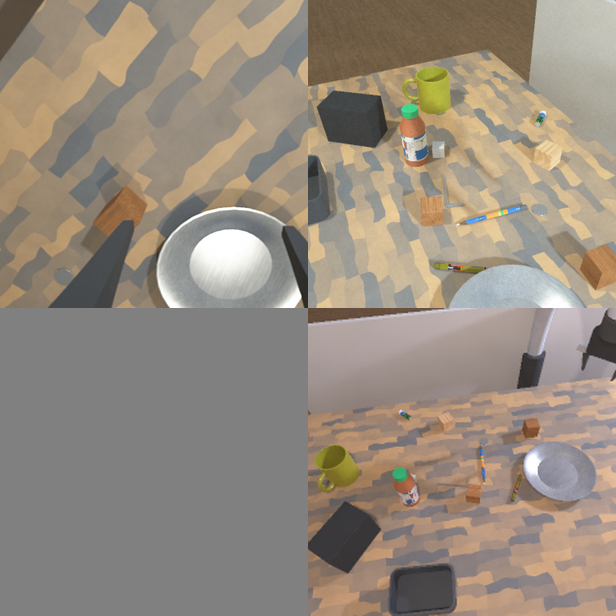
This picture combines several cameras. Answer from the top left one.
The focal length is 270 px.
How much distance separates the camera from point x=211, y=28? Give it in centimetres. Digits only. 26.6
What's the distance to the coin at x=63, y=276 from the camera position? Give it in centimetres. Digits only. 38.6
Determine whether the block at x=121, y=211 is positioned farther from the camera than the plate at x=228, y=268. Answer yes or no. no
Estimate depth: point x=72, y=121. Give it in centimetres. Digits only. 32.2
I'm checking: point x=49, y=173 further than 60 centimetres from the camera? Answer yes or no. no
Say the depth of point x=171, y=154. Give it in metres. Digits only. 0.312
